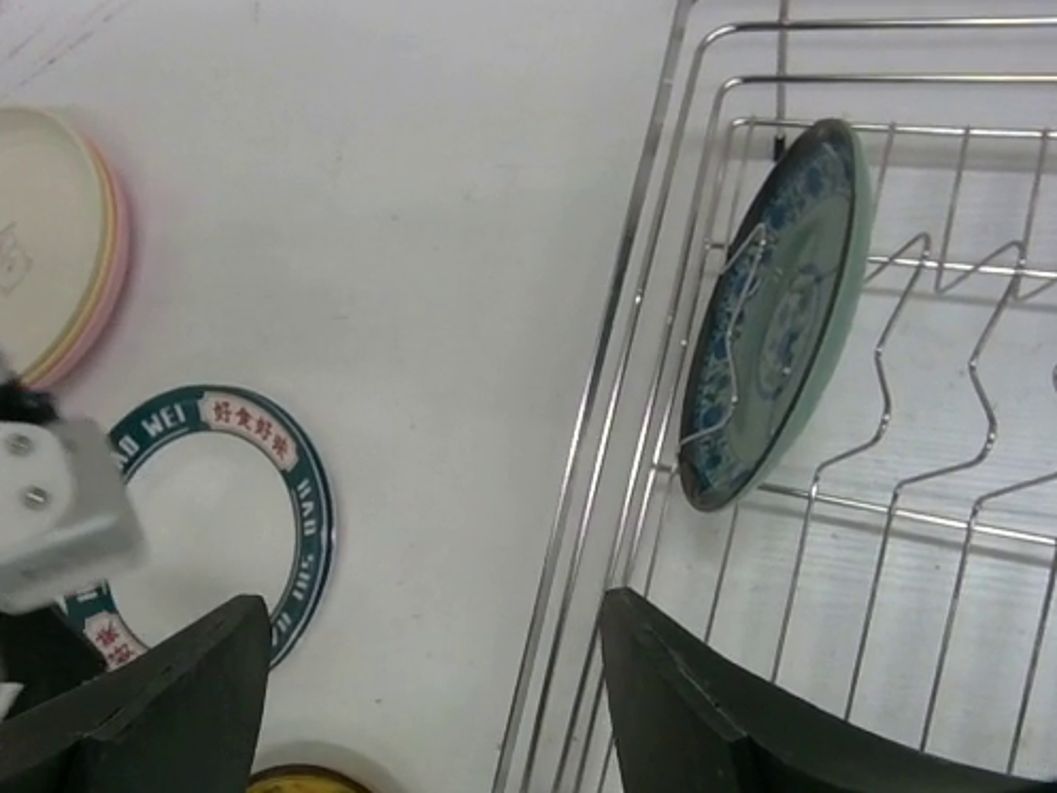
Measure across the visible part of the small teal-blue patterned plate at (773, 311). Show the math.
Actual size ≈ 14.2 cm
Edge pixels: (714, 510), (844, 121)
Size in pixels = sqrt((844 - 714)^2 + (510 - 121)^2) = 410 px
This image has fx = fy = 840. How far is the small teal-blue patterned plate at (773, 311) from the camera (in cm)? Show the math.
Distance = focal length * actual size / size in pixels = 840 * 14.2 / 410 = 29.1 cm
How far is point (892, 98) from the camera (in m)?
0.391
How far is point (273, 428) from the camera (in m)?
0.468
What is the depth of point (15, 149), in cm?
55.8
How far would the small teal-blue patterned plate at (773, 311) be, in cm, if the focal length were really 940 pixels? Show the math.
Distance = focal length * actual size / size in pixels = 940 * 14.2 / 410 = 32.6 cm
